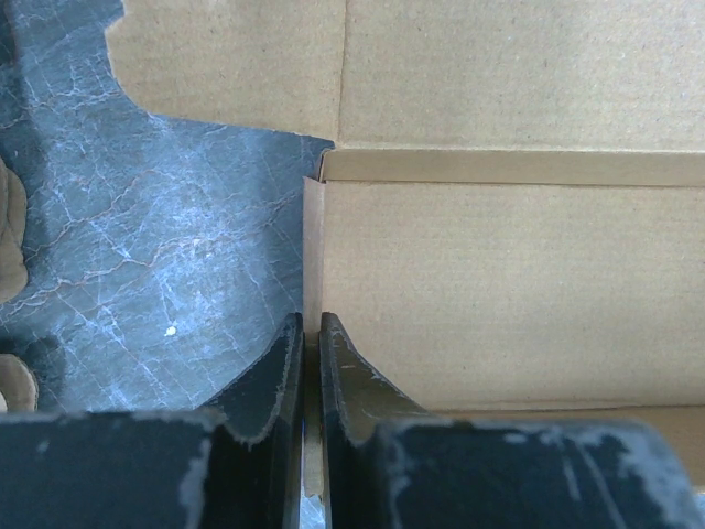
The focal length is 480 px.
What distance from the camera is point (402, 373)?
18.3 centimetres

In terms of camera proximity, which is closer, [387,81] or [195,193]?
[387,81]

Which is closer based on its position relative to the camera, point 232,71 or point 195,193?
point 232,71

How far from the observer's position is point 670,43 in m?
0.12

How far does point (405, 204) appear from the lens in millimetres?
172

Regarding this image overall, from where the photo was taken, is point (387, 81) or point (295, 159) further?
point (295, 159)

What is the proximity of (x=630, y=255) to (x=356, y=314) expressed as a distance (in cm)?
10.6

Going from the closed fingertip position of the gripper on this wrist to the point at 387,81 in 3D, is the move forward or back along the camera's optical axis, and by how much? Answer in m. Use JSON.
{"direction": "back", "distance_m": 0.032}

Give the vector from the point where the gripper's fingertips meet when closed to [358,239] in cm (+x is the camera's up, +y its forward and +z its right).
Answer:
(2.8, 2.3, 1.5)

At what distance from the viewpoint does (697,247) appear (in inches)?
7.46

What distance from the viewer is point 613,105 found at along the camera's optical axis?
0.12 m

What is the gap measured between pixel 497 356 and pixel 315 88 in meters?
0.12

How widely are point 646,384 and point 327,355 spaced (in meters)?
0.15

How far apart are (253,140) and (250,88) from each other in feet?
0.18

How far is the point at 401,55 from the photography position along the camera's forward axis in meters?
0.12

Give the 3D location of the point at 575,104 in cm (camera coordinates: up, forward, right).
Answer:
(4.0, 12.3, 5.6)

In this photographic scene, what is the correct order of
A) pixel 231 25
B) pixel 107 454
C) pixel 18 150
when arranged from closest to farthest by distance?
pixel 107 454 → pixel 231 25 → pixel 18 150

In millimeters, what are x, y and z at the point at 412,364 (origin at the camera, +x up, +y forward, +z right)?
(-38, 183, 22)

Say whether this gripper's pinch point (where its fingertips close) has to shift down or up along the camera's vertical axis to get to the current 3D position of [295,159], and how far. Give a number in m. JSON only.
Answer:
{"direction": "up", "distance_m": 0.056}

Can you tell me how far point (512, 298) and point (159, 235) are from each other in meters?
0.13

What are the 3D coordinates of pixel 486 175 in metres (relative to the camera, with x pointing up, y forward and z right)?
(0.031, 0.168, 0.046)

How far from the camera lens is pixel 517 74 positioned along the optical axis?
0.12 meters

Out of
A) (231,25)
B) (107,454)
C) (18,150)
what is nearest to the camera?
(107,454)

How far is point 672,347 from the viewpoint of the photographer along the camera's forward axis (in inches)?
7.71

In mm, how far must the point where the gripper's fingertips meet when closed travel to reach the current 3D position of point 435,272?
54

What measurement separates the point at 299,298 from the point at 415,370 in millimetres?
53

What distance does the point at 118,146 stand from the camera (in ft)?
0.52
